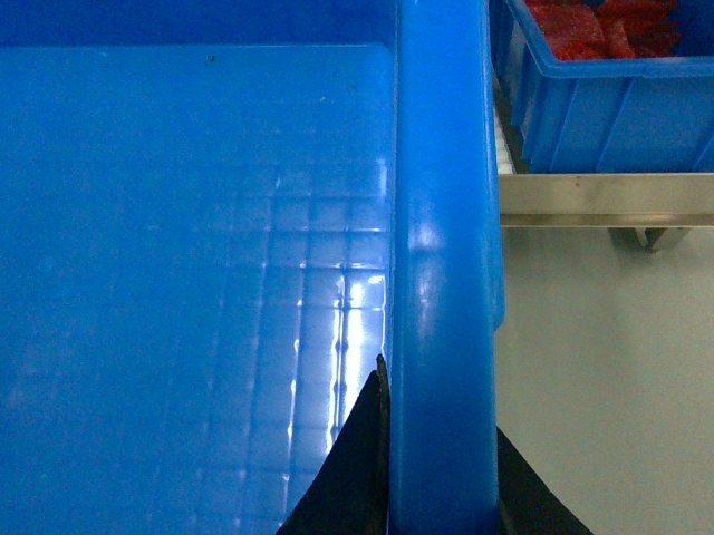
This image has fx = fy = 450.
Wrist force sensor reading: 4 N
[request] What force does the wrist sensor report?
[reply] 4 N
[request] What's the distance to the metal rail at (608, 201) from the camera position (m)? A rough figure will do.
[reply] around 0.67 m
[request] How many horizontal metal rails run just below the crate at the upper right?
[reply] Just one
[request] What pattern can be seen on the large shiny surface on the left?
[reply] It has a grid of faint lines with bright reflections between some of them.
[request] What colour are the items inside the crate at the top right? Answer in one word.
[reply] Red
